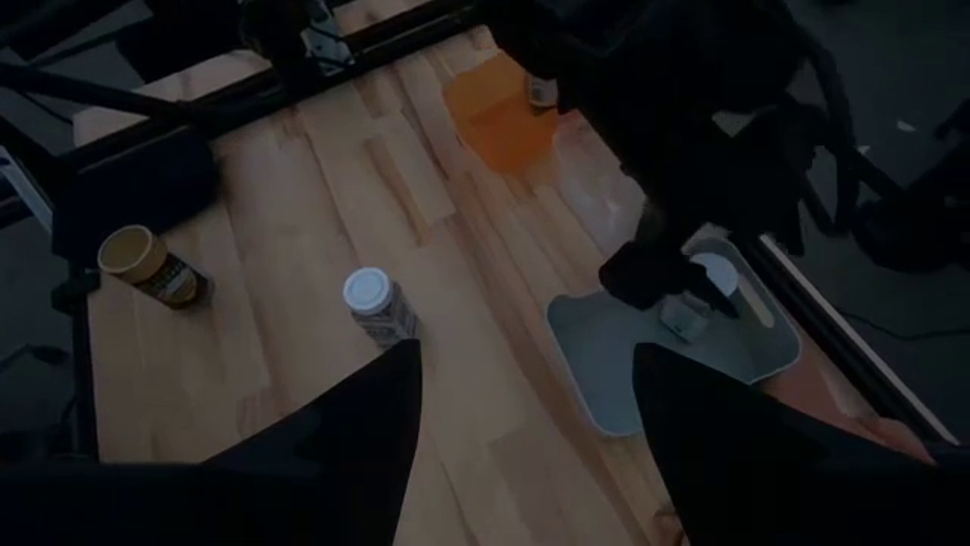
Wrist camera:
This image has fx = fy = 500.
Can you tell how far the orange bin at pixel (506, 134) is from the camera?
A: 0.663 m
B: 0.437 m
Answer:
A: 0.663 m
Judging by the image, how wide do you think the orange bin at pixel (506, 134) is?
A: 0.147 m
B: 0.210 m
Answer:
A: 0.147 m
